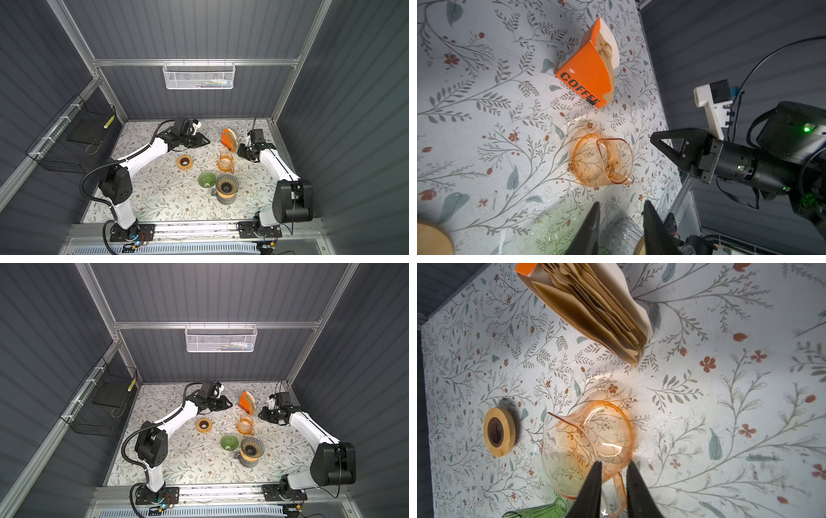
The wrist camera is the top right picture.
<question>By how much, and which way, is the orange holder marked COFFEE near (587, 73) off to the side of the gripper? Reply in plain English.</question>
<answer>To line the gripper up with the orange holder marked COFFEE near (587, 73), it needs to move 5.4 centimetres left.</answer>
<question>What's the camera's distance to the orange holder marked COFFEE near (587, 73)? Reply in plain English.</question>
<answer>Along the camera's viewing axis, the orange holder marked COFFEE near (587, 73) is 24.5 centimetres out.</answer>
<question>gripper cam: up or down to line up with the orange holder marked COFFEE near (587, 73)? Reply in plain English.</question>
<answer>In the camera picture, the jaws need to travel toward the orange holder marked COFFEE near (587, 73) by going up.</answer>
